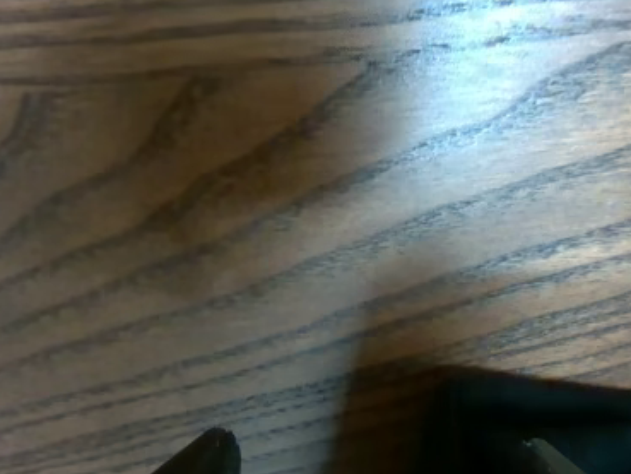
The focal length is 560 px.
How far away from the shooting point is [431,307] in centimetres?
12.1

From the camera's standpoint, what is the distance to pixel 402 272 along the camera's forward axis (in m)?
0.119

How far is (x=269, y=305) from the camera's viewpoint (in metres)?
0.123

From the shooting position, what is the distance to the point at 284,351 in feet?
0.413

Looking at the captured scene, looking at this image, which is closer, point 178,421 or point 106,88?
point 106,88

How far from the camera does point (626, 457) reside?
0.121 m

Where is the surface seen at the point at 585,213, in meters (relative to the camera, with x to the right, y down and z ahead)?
(0.058, -0.005, 0.114)

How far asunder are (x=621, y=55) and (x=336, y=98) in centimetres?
5.7

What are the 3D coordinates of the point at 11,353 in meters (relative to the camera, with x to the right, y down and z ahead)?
(-0.066, 0.026, 0.128)

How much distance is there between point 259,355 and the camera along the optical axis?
126 mm

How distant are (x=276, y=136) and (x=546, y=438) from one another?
0.091m

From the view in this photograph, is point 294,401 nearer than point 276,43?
No

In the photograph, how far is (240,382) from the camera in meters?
0.128

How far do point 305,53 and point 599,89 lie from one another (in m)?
0.059

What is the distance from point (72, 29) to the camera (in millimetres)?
109

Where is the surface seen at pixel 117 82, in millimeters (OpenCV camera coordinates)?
(-37, -29, 111)

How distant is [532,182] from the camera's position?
11.2 cm

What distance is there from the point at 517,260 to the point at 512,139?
0.026 meters

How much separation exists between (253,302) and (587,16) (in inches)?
3.49

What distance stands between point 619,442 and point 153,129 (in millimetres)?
124
